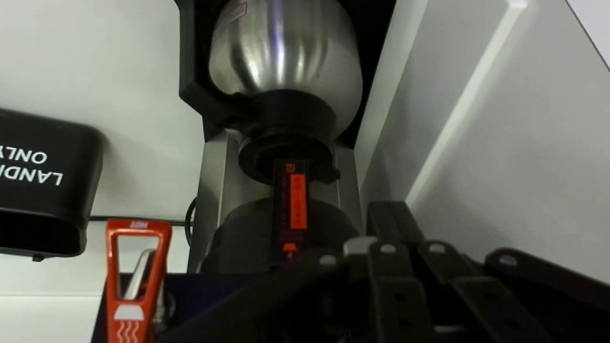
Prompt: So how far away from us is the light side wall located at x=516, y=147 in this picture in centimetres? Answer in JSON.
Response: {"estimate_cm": 33.3}

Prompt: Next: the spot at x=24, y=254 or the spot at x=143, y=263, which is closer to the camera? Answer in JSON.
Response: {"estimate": "spot at x=143, y=263"}

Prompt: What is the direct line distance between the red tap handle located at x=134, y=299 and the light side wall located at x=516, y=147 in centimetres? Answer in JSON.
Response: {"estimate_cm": 28.9}

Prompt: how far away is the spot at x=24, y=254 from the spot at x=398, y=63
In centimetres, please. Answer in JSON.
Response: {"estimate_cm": 59.0}

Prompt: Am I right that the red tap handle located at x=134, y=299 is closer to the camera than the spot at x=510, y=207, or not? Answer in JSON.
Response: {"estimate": true}

